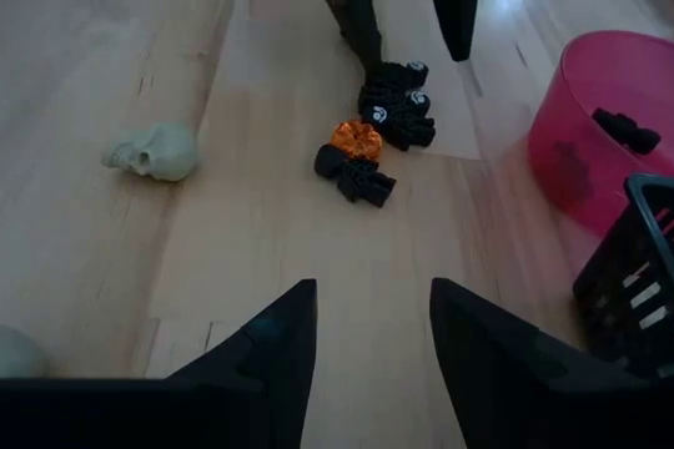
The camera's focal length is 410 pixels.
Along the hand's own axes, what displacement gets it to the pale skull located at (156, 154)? 76 mm to the left, then 28 mm up, then 53 mm forward
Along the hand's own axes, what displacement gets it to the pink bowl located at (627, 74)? 147 mm to the right, then 57 mm up, then 135 mm forward
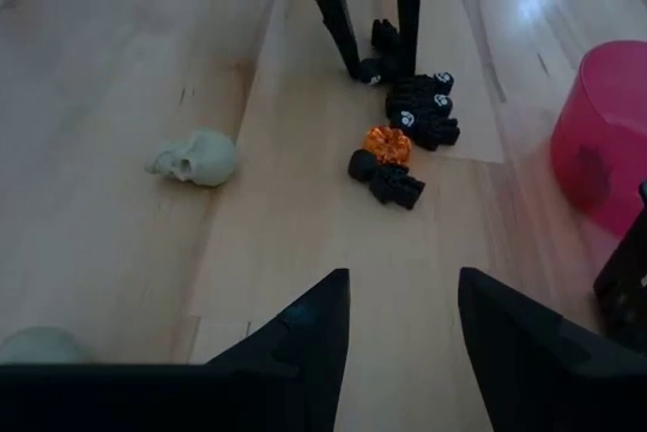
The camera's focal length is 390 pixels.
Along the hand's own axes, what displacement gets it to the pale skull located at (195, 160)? 77 mm to the left, then 24 mm up, then 53 mm forward
